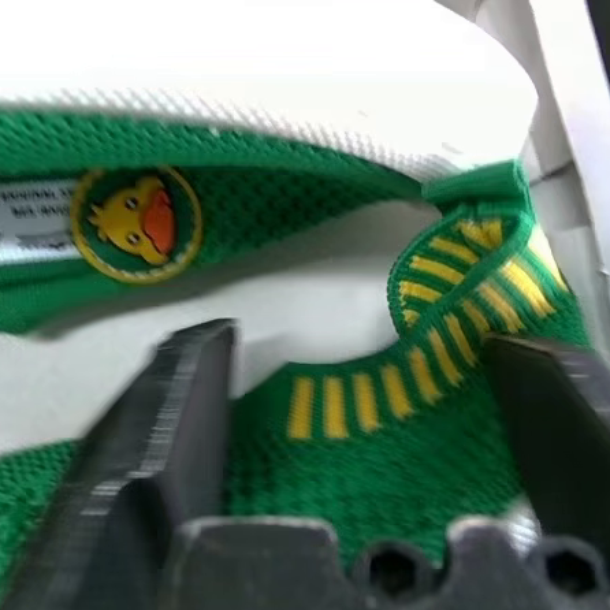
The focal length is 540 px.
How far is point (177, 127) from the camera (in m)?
0.08
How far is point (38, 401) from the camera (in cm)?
11.6
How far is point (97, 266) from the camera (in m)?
0.11
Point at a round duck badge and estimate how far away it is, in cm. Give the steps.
Position in the image: (136, 219)
Edge pixels: (71, 229), (201, 223)
Size in pixels = sqrt((201 - 71)^2 + (229 - 223)^2) = 130 px
Physical size ≈ 2.7 cm
Depth = focal length * physical size / size in pixels = 540 * 2.7 / 130 = 11.2 cm
